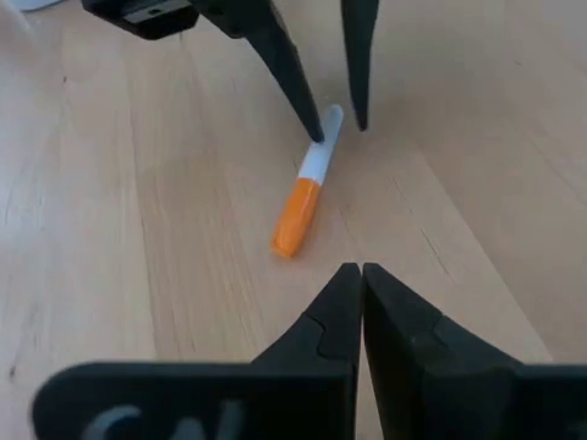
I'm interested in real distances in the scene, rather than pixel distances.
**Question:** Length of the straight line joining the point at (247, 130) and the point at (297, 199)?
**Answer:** 2.5 inches

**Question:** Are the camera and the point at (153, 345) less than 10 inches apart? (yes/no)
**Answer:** yes

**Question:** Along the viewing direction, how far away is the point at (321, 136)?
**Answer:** 7.6 inches

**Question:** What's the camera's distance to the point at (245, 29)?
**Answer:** 6.9 inches

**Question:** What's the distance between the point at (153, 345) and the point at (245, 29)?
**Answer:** 5.6 inches

